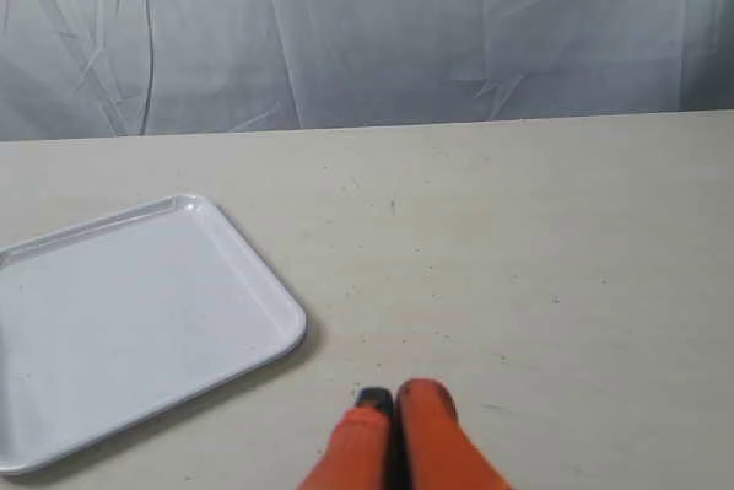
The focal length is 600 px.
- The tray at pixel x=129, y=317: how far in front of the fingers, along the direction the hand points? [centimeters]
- 29.1 centimeters.
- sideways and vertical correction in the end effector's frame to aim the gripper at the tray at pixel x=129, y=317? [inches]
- 7.2 inches to the left; 4.2 inches down.
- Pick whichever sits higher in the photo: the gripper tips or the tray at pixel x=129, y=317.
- The tray at pixel x=129, y=317.
